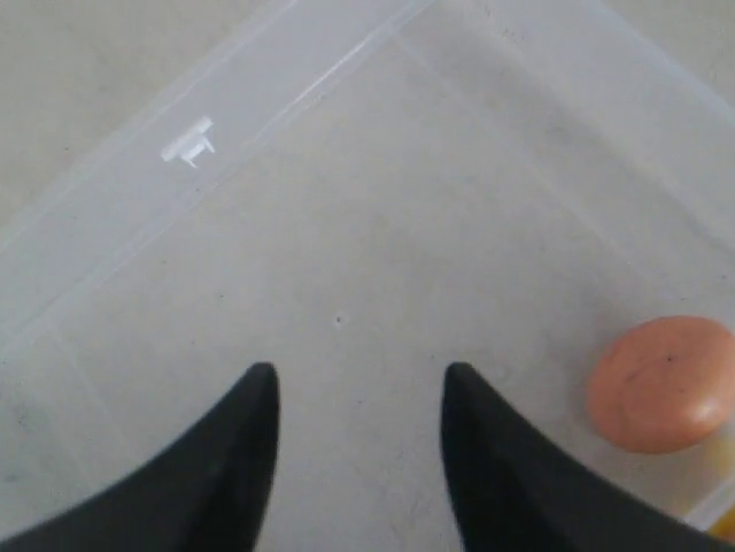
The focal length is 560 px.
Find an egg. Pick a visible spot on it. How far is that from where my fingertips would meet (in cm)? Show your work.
Where the fingertips would meet: pixel (363, 402), depth ≈ 12.0 cm
Egg: pixel (665, 383), depth ≈ 19.1 cm
Ahead = object depth - fingertip depth = 19.1 - 12.0 = 7.1 cm
Right of the fingertips ≈ 10.1 cm
Down from the fingertips ≈ 1.2 cm
Straight-line distance = √(ahead² + right² + down²) = √(7.1² + 10.1² + 1.2²) = 12.4 cm
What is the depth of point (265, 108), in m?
0.30
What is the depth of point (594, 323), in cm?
24.1
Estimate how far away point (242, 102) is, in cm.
30.2
